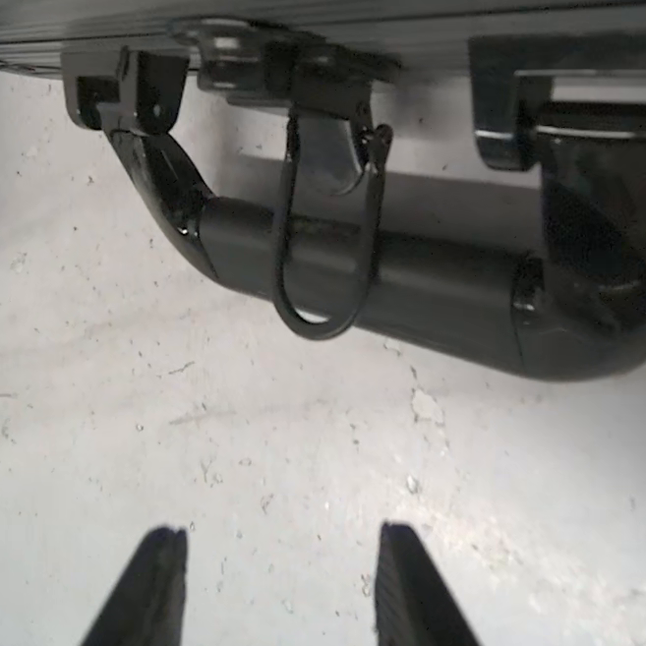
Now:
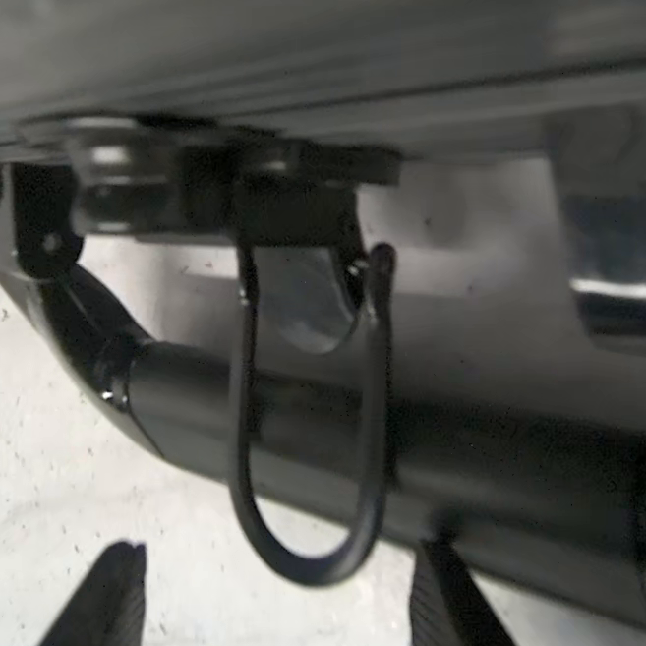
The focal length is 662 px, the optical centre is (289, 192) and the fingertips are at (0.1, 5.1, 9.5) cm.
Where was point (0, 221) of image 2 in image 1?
[125, 91]
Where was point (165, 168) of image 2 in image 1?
[258, 53]
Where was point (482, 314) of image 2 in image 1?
[447, 183]
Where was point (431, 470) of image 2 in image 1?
[398, 269]
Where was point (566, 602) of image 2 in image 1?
[472, 356]
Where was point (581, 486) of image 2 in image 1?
[485, 274]
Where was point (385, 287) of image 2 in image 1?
[383, 153]
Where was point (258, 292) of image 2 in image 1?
[299, 152]
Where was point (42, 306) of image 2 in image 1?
[145, 159]
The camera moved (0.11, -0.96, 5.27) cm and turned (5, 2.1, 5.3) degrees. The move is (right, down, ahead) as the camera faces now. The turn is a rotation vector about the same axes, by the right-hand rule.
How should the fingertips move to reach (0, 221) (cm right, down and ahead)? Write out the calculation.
Match in image 1: (125, 91)
Lens distortion: small
Without the rotation = (125, 91) rotated by (-5, -2.1, -5.3) degrees = (95, 165)
Parallax in x = 95 - 0 = 95 px
Pixels from centre = 95 - 289 = -194 px
Depth = (focal length * move right - pixels from centre * move ahead) / parallax = (662 * 0.11 - (-194) * 5.27) / 95 = (72.82 - (-1022.38)) / 95 = 1095.2 / 95 = 11.5 cm
Right of the camera = (x - centre x) * depth / focal length = (0 - 289) * 11.5 / 662 = -5.0 cm
Down from the camera = (y - centre y) * depth / focal length = (221 - 192) * 11.5 / 662 = 0.5 cm
Offset = (right, down, depth) - fingertips = (-5.0, 0.5, 11.5) - (0.1, 5.1, 9.5) = (-5.1, -4.6, 2.0) cm
Between the fingers? no
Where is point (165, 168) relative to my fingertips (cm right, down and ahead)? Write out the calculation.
Match in image 1: (258, 53)
Lens distortion: small
Without the rotation = (258, 53) rotated by (-5, -2.1, -5.3) degrees = (224, 117)
Parallax in x = 224 - 165 = 59 px
Pixels from centre = 224 - 289 = -65 px
Depth = (focal length * move right - pixels from centre * move ahead) / parallax = (662 * 0.11 - (-65) * 5.27) / 59 = (72.82 - (-342.55)) / 59 = 415.37 / 59 = 7.0 cm
Right of the camera = (x - centre x) * depth / focal length = (165 - 289) * 7.0 / 662 = -1.3 cm
Down from the camera = (y - centre y) * depth / focal length = (168 - 192) * 7.0 / 662 = -0.3 cm
Offset = (right, down, depth) - fingertips = (-1.3, -0.3, 7.0) - (0.1, 5.1, 9.5) = (-1.4, -5.4, -2.5) cm
Between the fingers? no
